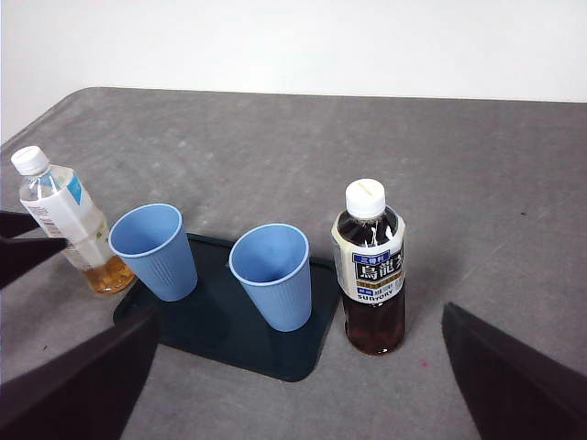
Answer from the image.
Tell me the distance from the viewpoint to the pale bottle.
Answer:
~46.7cm
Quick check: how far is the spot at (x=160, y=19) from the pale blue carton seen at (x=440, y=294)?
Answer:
Pale blue carton not visible
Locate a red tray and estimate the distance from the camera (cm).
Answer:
No red tray in view
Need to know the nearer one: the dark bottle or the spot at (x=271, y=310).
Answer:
The dark bottle
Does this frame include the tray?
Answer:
Yep
